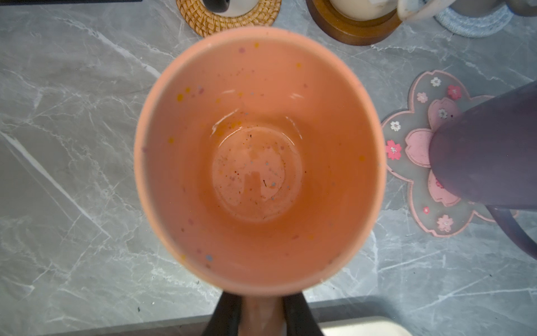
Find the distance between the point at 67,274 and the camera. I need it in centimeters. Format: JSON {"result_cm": 16}
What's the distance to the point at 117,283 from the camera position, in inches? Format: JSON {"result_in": 6}
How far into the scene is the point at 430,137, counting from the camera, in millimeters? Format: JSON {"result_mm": 189}
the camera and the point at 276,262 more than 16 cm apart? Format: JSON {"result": false}
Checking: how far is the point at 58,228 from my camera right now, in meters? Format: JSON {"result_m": 0.16}
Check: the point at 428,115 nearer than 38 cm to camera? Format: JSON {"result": true}
